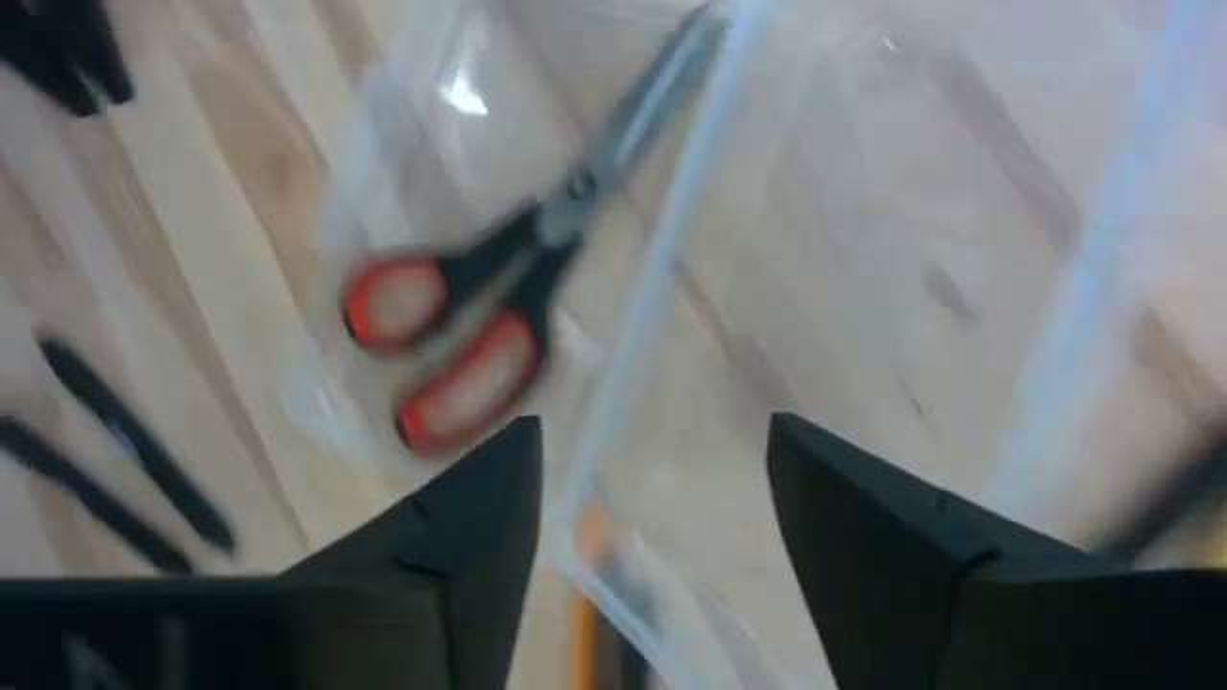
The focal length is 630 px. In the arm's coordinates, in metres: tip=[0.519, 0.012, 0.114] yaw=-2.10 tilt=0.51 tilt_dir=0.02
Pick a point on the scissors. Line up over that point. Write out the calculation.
Scissors: pixel (407, 294)
Where the gripper would land: (732, 418)
Offset right in the picture ~ -0.128 m
Offset up in the picture ~ 0.049 m
Picture right, in the arm's axes = (cos(yaw), sin(yaw)) = (cos(-2.10), sin(-2.10)) = (-0.505, -0.863)
Picture up, in the arm's axes = (-sin(yaw), cos(yaw)) = (0.863, -0.505)
Move = offset right * picture right + offset up * picture up = -0.128 * (-0.505, -0.863) + 0.049 * (0.863, -0.505) = (0.107, 0.086) m
New position = tip + move = (0.519, 0.012) + (0.107, 0.086) = (0.626, 0.098) m
Length of the move = sqrt(0.107**2 + 0.086**2) = 0.137 m
Already lined up (within 0.02 m)? 0.137 >= 0.02, so no
